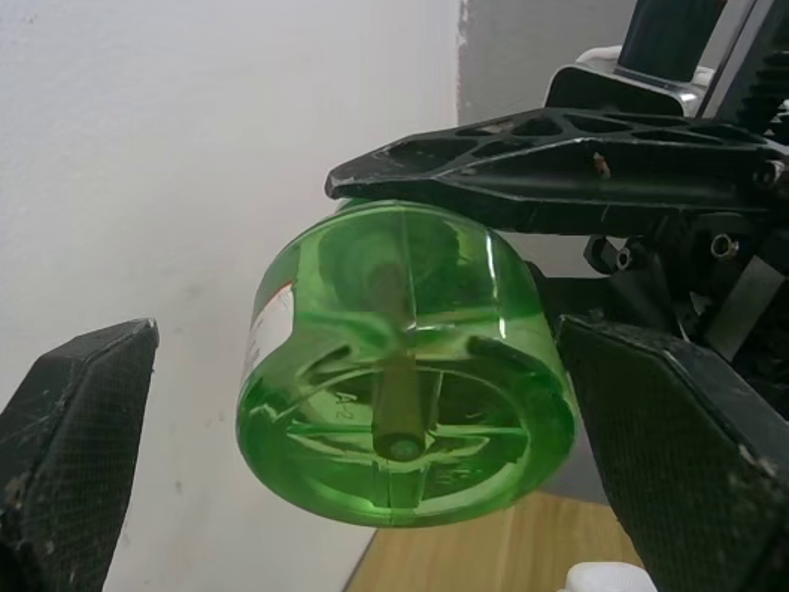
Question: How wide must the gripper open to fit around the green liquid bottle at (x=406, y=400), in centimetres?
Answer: About 5.1 cm

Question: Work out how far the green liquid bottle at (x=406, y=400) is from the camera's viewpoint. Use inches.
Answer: About 3.6 in

